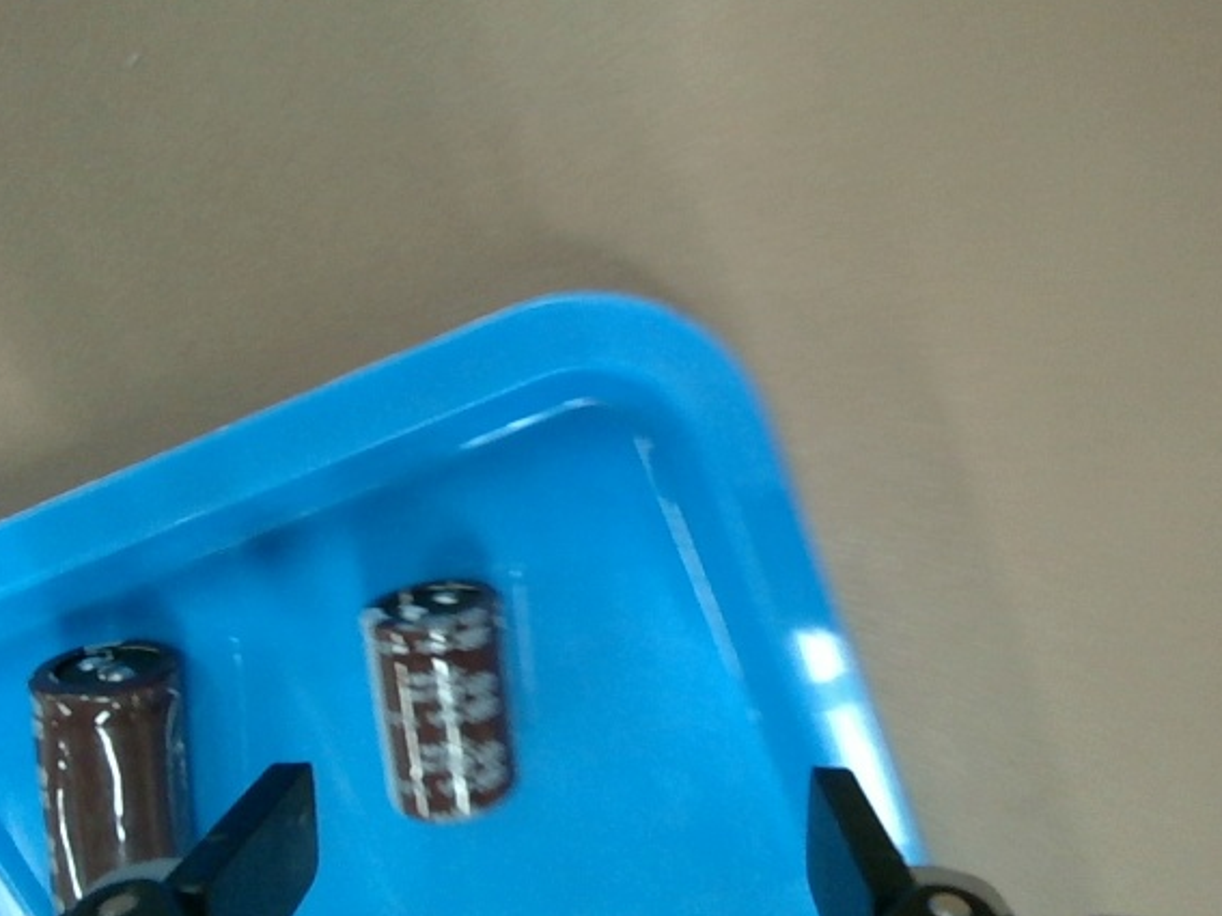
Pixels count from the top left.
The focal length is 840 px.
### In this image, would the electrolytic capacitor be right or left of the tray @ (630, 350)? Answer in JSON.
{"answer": "left"}

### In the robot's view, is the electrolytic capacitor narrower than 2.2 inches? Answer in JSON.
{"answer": true}

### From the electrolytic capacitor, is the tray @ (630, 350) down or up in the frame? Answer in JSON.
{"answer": "up"}

